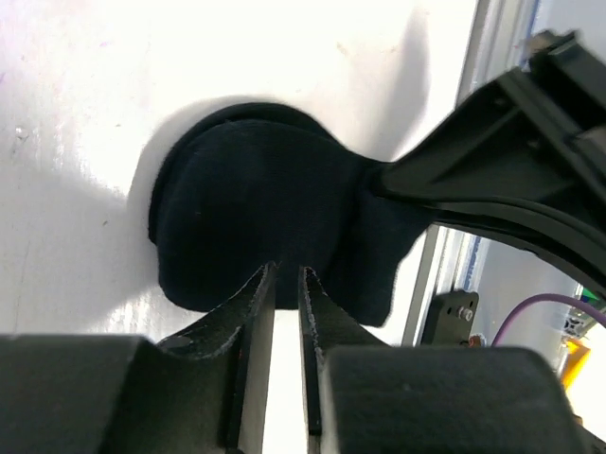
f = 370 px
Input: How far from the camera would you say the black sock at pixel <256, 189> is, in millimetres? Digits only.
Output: 155
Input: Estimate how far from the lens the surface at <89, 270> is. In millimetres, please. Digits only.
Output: 130
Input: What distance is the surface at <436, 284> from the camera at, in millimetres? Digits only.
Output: 299
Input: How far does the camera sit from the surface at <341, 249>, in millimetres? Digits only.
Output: 193
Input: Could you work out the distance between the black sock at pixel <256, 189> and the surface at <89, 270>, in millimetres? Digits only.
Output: 69
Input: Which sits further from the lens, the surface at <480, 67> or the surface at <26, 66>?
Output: surface at <480, 67>
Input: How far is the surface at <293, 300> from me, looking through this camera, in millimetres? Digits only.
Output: 188
